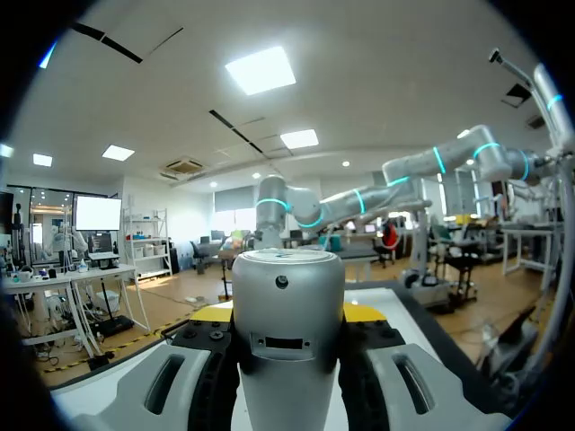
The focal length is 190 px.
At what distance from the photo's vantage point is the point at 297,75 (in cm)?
163.2

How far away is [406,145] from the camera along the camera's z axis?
3.40 metres

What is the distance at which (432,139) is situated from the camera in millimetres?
2920

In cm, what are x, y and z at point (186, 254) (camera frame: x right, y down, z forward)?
(-317.3, 98.6, 506.1)

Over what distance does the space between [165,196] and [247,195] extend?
2463mm

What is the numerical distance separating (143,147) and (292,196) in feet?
11.33

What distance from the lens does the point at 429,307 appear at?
154.1 cm

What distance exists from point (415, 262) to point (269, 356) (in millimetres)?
2388

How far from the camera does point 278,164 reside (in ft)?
14.03

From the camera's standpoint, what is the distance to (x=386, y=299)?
0.54 m

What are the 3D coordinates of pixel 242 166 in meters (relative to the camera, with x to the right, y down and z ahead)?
(-1.161, -1.297, 4.227)

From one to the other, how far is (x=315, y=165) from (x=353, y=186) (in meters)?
1.32

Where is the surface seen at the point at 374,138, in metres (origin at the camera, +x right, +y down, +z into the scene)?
(1.614, -1.631, 3.230)

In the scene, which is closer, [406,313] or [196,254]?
[406,313]

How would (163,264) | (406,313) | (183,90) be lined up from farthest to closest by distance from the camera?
(163,264)
(183,90)
(406,313)

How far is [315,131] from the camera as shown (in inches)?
118.66

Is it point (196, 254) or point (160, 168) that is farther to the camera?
point (196, 254)

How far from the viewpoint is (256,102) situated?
207.6cm

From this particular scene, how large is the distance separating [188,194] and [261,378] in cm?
624.5

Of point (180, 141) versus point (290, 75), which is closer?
point (290, 75)

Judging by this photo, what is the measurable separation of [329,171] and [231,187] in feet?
9.63

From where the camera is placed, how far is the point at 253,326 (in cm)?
6.9

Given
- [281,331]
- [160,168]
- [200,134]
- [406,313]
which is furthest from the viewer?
[160,168]
